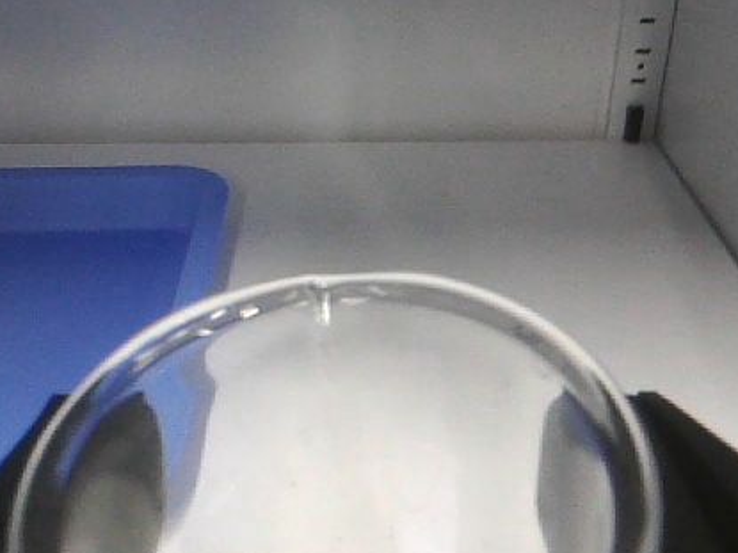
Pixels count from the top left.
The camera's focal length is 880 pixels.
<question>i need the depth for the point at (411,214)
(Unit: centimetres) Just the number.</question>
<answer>51.9</answer>
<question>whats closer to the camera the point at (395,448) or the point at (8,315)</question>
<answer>point at (395,448)</answer>
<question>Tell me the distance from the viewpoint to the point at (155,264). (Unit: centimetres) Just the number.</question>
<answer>46.4</answer>
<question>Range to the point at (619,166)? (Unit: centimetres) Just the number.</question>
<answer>57.5</answer>
